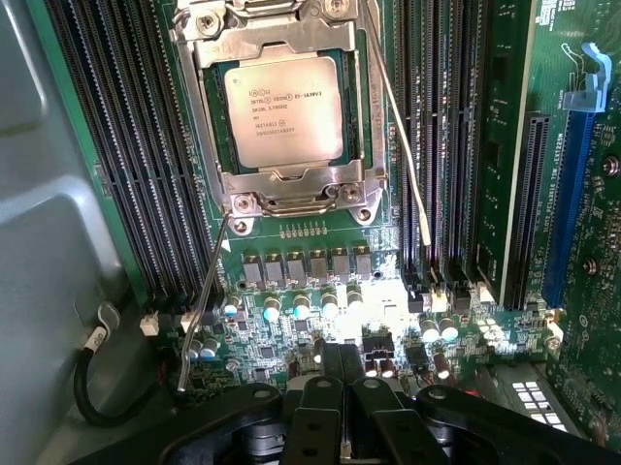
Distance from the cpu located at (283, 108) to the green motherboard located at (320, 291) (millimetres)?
89 millimetres

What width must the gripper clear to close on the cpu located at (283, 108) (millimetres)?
43 millimetres

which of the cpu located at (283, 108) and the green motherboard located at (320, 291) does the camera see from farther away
The green motherboard

